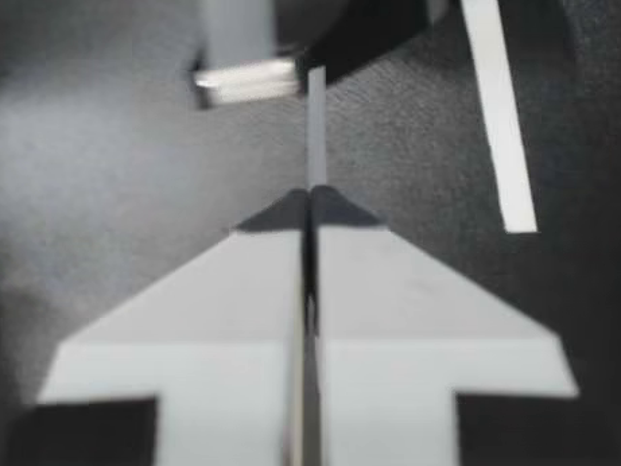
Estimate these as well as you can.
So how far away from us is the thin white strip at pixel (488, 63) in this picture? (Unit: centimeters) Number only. 22.7
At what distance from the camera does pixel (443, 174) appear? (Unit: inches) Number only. 9.6
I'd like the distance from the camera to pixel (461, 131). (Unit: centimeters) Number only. 23.7
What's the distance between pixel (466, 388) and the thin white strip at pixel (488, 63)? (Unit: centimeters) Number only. 17.6
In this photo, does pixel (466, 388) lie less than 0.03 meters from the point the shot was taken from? Nope
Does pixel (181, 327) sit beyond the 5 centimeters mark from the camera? Yep
